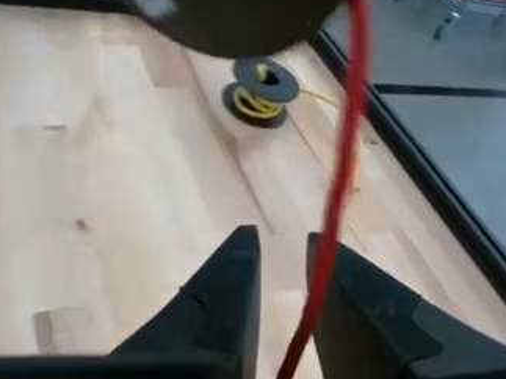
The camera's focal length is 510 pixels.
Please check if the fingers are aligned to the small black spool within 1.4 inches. Nope
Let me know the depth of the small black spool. 18.7 inches
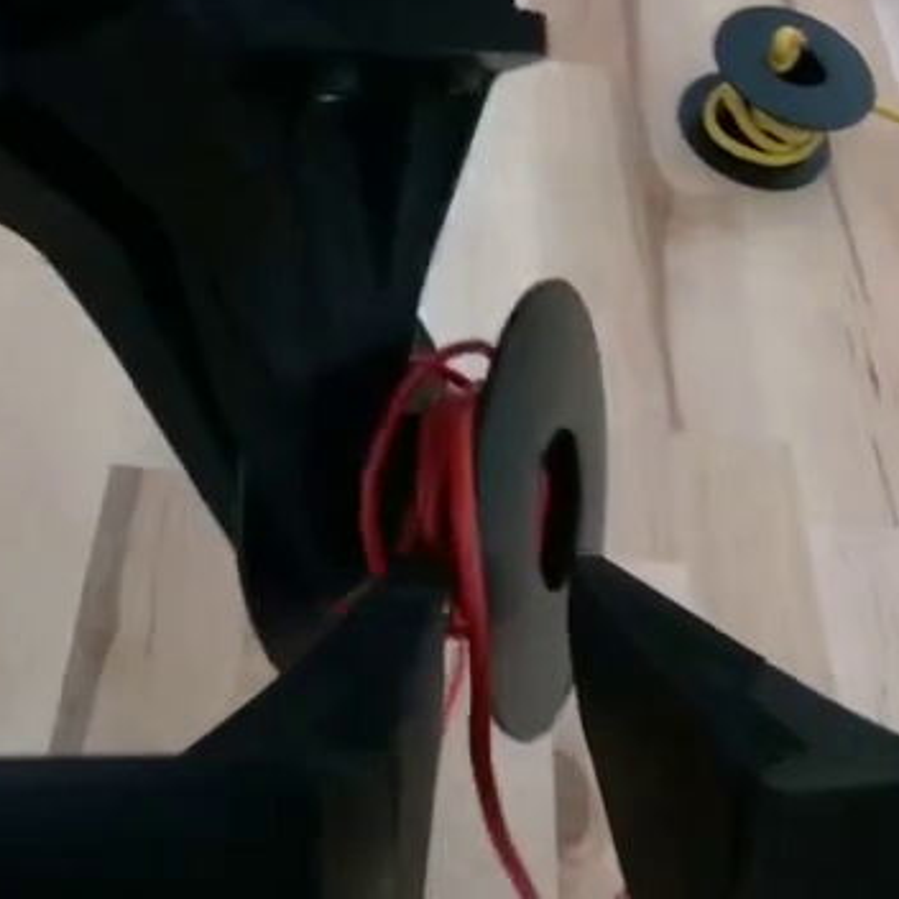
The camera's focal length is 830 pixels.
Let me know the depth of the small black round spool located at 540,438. 4.5 inches
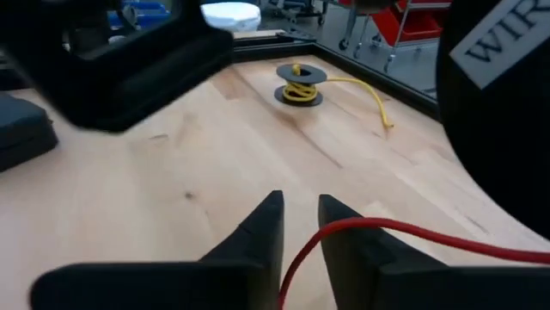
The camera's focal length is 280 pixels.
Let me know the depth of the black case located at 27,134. 9.3 inches
